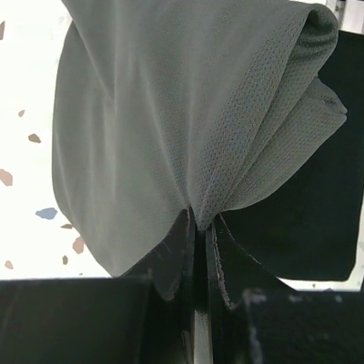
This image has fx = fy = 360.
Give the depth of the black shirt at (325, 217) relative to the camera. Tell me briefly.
I'd estimate 0.32 metres.

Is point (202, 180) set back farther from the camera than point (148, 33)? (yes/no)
no

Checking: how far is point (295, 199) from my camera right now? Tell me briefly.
It's 0.32 metres away.

